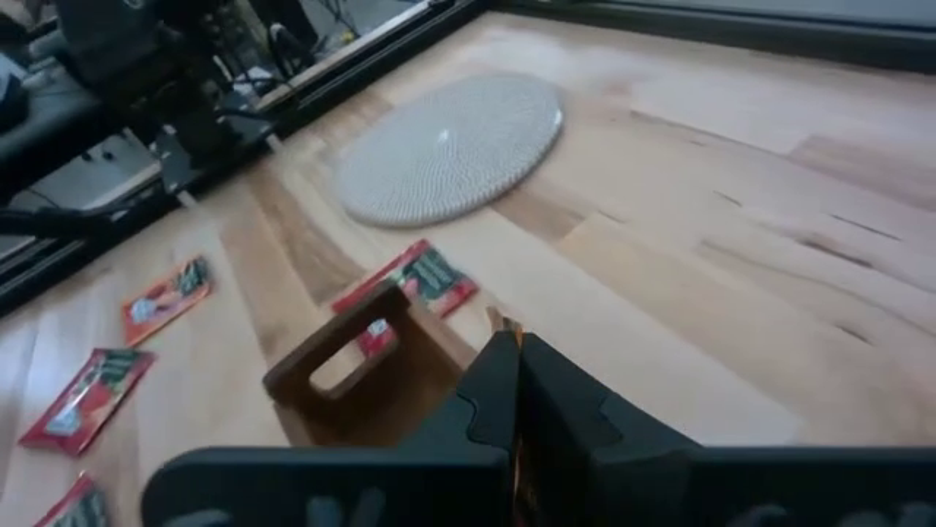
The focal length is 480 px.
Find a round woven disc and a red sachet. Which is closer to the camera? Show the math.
Round woven disc: pixel (457, 145), depth ≈ 37.8 cm
Red sachet: pixel (66, 429), depth ≈ 30.9 cm
Compare the depths: 30.9 < 37.8
Closer: red sachet
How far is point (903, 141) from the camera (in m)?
0.246
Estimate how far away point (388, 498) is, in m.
0.036
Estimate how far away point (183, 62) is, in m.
0.444
